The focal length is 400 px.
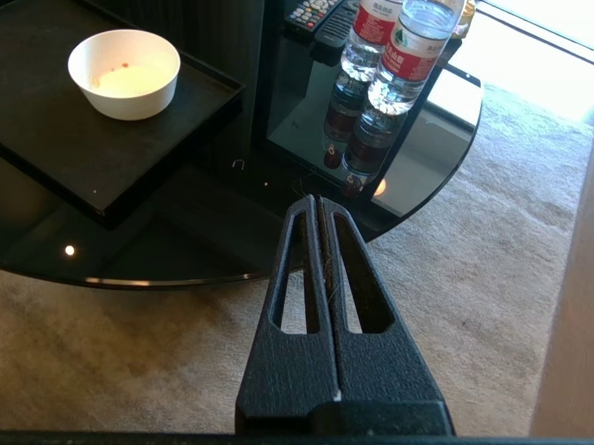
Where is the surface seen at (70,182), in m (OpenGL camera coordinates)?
(-0.229, 0.040, -0.393)

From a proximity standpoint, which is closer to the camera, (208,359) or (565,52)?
(208,359)

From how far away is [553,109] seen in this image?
4.465ft

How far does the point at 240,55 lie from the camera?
1.833 ft

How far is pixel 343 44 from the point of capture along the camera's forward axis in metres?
0.587

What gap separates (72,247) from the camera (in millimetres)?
368

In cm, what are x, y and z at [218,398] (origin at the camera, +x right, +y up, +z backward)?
(-14.5, -32.1, -71.7)

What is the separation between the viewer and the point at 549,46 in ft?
5.157

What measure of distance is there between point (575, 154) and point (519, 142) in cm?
18.8

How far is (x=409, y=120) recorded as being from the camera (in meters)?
0.550

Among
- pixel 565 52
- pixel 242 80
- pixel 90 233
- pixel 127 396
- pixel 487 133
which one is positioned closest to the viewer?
pixel 90 233

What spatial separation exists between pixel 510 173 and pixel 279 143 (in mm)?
936

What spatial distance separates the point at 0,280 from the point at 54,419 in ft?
0.981

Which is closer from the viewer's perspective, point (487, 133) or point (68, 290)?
point (68, 290)

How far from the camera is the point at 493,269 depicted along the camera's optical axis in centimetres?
97.9

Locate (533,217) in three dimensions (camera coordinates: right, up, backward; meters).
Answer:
(0.638, 0.012, -1.092)

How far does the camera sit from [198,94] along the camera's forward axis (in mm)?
493

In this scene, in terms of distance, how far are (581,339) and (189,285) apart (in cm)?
95.0

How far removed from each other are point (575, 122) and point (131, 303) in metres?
1.462

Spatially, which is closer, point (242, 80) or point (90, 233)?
point (90, 233)

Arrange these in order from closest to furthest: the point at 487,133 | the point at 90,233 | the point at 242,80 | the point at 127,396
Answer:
the point at 90,233 < the point at 242,80 < the point at 127,396 < the point at 487,133

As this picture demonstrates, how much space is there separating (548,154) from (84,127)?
4.245 feet

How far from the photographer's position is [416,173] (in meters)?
0.499
